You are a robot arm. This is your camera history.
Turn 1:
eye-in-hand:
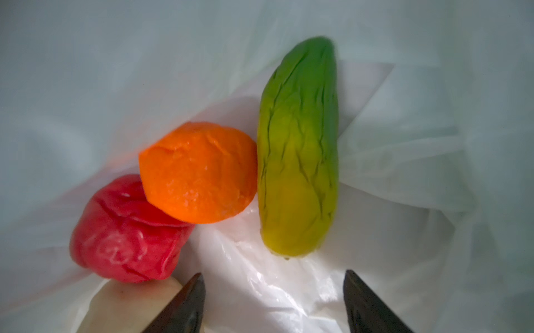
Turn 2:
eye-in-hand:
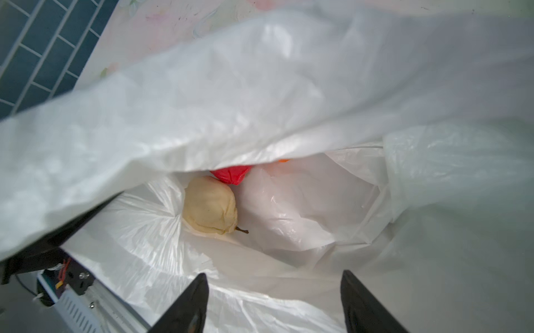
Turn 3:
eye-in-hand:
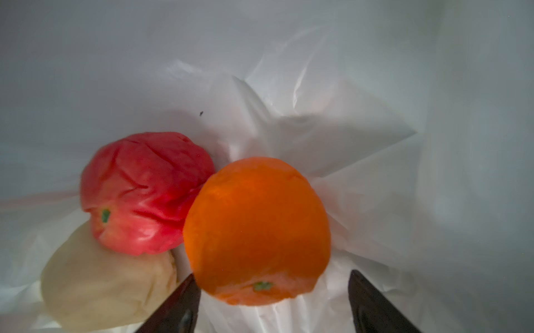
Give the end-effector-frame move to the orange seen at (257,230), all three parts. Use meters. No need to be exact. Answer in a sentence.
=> The move is 0.00 metres left, 0.03 metres up and 0.00 metres back.
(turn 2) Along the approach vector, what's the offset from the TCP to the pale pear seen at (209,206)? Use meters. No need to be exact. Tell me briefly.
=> About 0.13 metres along the axis.
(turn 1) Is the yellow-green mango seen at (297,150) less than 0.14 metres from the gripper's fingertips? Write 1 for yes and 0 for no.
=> 1
